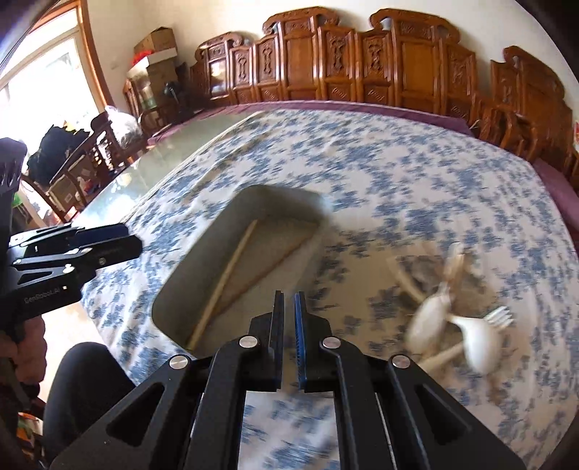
**I'd like the distance from the camera to the tray seen at (181, 286). Report lengths in cm. Use a full sentence.**
The tray seen at (181, 286) is at a depth of 21.6 cm.

**Can you tell if the surface at (325, 174) is more than 80 cm away from the camera? True or false?**
false

**Figure out whether the surface at (182, 223) or the surface at (154, 152) is nearer the camera. Use a full sentence.**
Checking the surface at (154, 152) against the surface at (182, 223), the one with less depth is the surface at (182, 223).

**the surface at (359, 286) further from lens than the surface at (370, 103)
True or false?**
false

